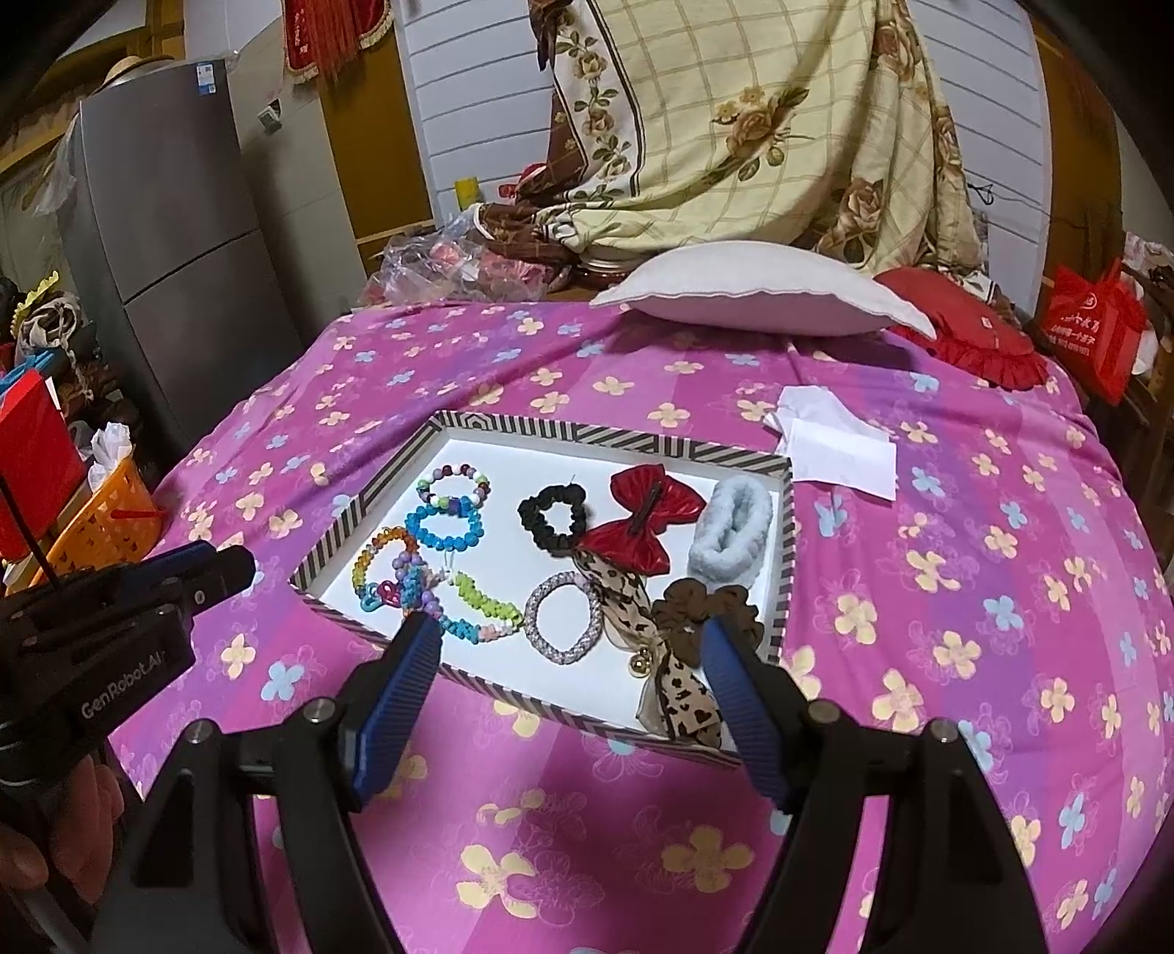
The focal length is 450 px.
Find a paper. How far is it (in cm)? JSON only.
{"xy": [829, 445], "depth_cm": 34.5}
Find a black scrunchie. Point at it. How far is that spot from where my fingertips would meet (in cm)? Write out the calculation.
Where the fingertips would meet: pixel (570, 625), depth: about 12.9 cm
Black scrunchie: pixel (572, 494), depth: about 36.1 cm
Ahead = object depth - fingertip depth = 36.1 - 12.9 = 23.2 cm
Right of the fingertips: about 0.3 cm
Down from the fingertips: about -4.2 cm
Straight-line distance = sqrt(ahead^2 + right^2 + down^2) = sqrt(23.2^2 + 0.3^2 + (-4.2)^2) = 23.6 cm
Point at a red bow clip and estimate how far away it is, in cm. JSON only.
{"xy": [658, 501], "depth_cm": 33.1}
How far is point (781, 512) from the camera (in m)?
0.311
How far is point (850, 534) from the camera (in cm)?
28.5
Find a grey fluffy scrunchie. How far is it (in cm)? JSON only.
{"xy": [727, 551], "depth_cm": 25.6}
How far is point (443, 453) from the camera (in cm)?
43.6
